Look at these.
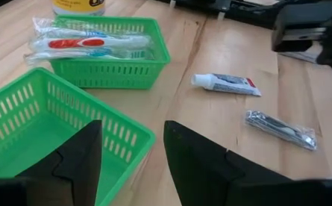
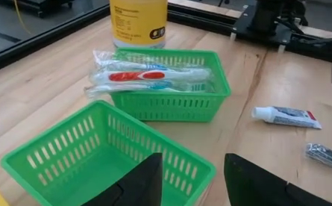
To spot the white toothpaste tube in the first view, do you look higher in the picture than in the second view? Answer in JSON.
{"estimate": "yes"}
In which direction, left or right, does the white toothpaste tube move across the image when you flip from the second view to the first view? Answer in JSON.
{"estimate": "left"}
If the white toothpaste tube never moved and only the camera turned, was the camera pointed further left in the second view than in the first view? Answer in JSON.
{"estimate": "yes"}
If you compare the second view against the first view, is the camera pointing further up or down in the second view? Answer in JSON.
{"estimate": "up"}
